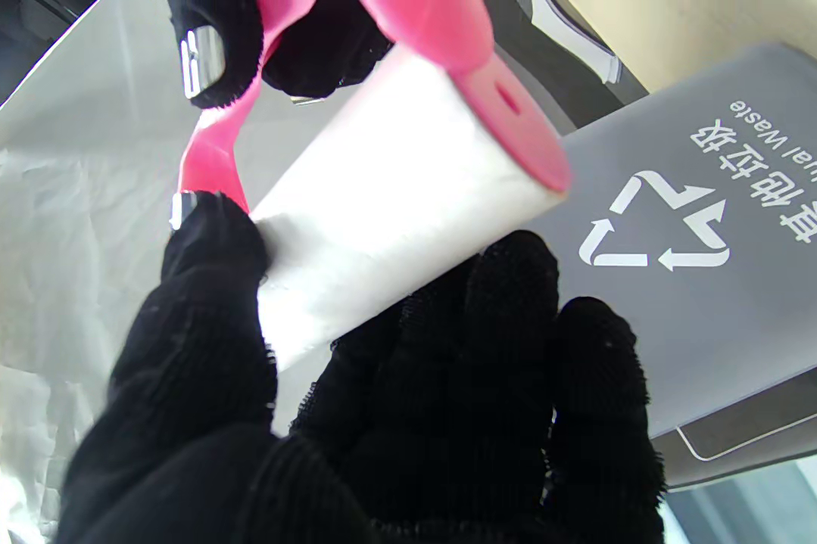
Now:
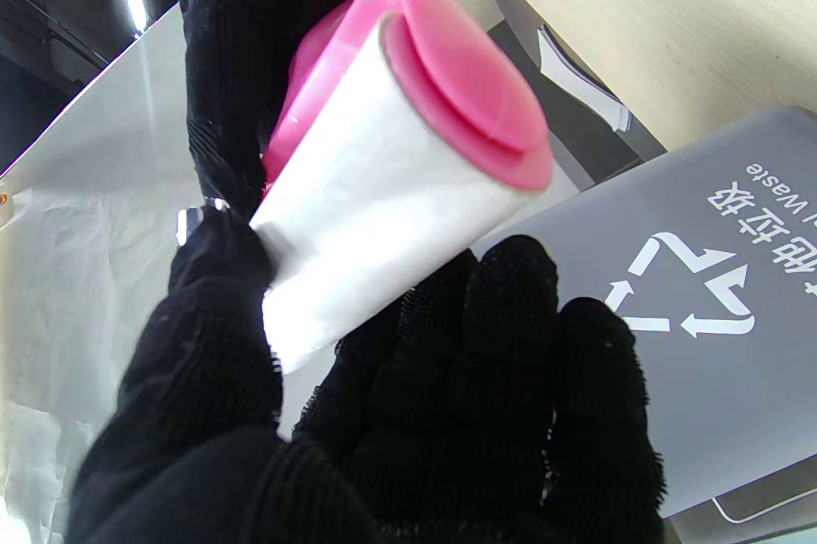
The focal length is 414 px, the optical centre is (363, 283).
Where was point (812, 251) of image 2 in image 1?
[789, 185]
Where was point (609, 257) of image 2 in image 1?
[592, 198]
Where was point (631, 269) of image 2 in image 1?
[612, 208]
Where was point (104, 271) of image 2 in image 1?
[87, 232]
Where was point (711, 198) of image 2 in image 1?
[694, 136]
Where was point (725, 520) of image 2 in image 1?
[695, 458]
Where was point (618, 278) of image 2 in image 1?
[599, 216]
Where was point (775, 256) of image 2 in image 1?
[753, 190]
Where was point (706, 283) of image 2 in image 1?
[685, 218]
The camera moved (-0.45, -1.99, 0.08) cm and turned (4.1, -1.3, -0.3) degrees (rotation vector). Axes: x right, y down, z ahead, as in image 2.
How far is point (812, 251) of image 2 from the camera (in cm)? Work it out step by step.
Same point in image 1: (789, 185)
Lens distortion: too large to triangulate
Depth by eye ≈ 22.8 cm
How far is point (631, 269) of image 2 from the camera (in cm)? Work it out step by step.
Same point in image 1: (612, 208)
Lens distortion: small
With the camera's turn undone = (612, 208) rotated by (-4.1, 1.3, 0.3) degrees = (623, 239)
Shift in y = 239 - 269 = -30 px
Pixels from centre = 239 - 283 = -44 px
Depth = (focal length * move down - pixels from centre * move ahead) / shift = (414 * (-1.99) - (-44) * 0.08) / (-30) = (-823.86 - (-3.52)) / (-30) = -820.34 / (-30) = 27.3 cm
